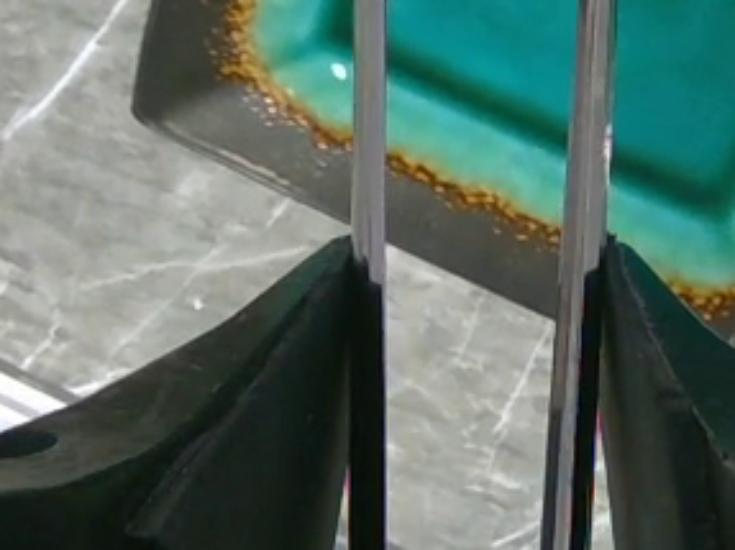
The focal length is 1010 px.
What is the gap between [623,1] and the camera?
0.792ft

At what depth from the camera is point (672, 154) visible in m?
0.261

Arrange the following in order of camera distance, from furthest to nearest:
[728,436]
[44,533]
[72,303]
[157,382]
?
[72,303]
[157,382]
[728,436]
[44,533]

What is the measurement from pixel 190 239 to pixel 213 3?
100mm

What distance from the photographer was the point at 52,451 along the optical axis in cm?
7.9

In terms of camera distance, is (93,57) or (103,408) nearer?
(103,408)

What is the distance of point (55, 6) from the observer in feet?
1.022

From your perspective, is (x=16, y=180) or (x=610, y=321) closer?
(x=610, y=321)

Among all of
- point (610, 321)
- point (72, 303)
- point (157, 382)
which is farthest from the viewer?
point (72, 303)

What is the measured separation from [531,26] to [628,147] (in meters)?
0.043

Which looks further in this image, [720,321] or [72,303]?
[72,303]

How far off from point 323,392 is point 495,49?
0.162 meters

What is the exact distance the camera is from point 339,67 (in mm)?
277

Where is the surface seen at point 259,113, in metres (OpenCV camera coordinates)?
(-0.030, -0.046, 0.288)

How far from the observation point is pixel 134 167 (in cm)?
33.9

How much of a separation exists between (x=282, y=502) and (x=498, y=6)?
7.08 inches

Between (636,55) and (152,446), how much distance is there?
20.0 centimetres

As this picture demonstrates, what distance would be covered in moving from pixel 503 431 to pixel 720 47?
0.544 ft

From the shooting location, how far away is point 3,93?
0.338 metres

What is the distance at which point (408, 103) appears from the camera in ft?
0.909

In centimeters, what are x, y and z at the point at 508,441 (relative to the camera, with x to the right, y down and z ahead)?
(5.0, 5.8, 35.9)

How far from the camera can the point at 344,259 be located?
137 millimetres

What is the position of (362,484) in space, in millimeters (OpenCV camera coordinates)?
(0, 27, 138)
